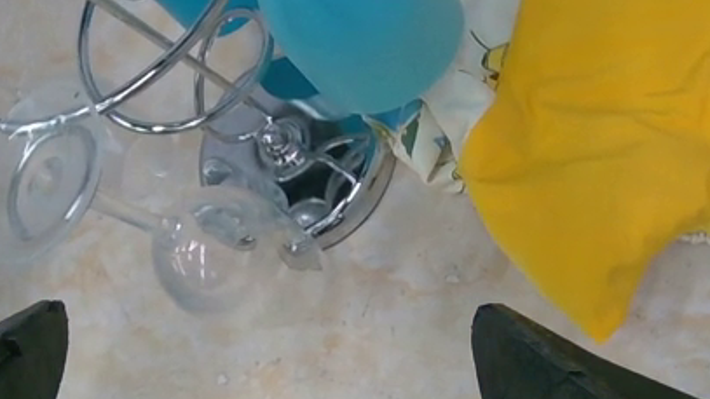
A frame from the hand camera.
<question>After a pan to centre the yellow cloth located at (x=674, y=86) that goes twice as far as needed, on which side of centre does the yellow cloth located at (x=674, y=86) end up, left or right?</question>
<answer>left</answer>
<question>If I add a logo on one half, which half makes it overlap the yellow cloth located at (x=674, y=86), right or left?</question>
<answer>right</answer>
